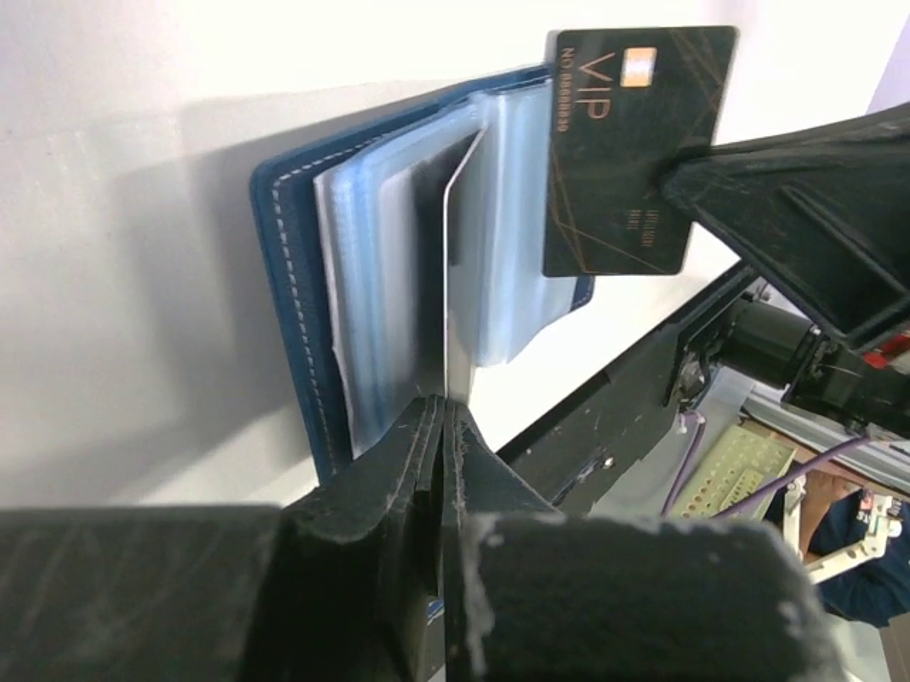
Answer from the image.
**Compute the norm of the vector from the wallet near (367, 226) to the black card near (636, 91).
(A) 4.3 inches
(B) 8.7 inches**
A

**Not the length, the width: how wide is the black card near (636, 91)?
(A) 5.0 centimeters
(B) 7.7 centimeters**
A

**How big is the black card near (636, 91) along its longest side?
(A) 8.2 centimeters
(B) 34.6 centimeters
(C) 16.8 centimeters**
A

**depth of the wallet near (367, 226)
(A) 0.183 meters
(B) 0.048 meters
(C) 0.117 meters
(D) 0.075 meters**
C

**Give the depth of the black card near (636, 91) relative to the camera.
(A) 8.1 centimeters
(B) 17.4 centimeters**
B

